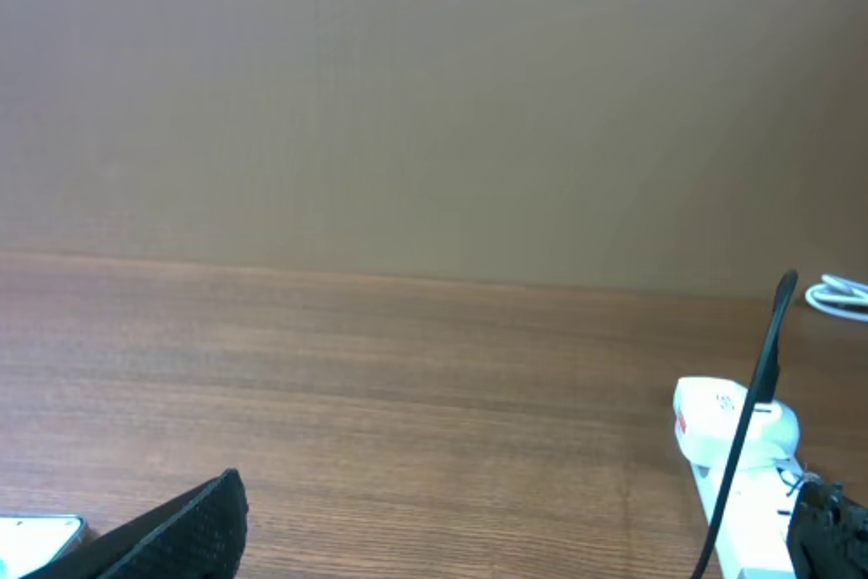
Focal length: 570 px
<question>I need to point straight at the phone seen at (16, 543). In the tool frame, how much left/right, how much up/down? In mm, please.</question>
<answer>258 mm to the left, 160 mm down</answer>
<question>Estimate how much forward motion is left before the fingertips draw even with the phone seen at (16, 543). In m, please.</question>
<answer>0.135 m</answer>
